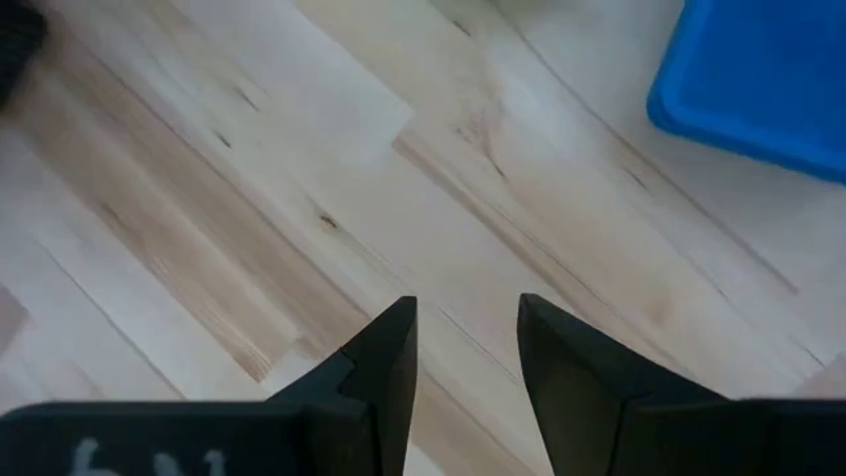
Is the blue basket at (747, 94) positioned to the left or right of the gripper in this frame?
right
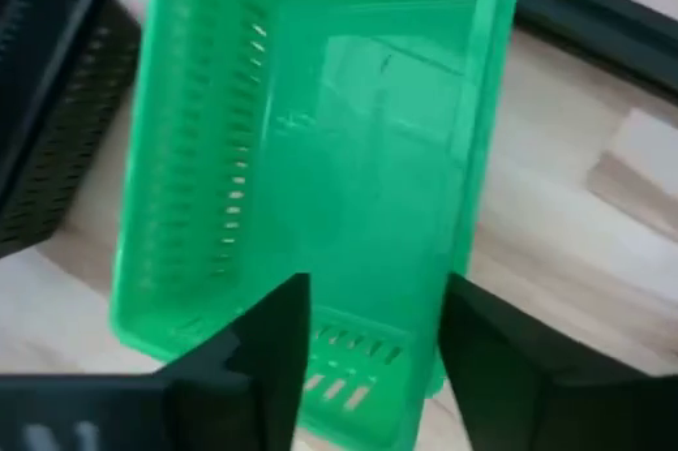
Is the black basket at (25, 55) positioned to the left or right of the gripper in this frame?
left
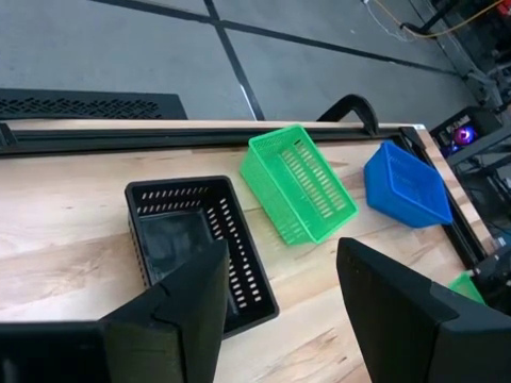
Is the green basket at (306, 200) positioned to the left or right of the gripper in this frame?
right
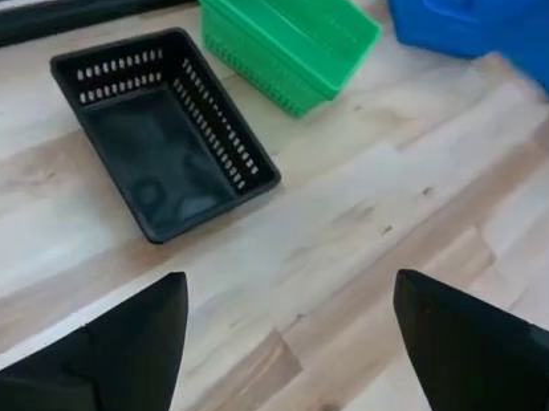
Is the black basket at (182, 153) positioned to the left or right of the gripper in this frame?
left
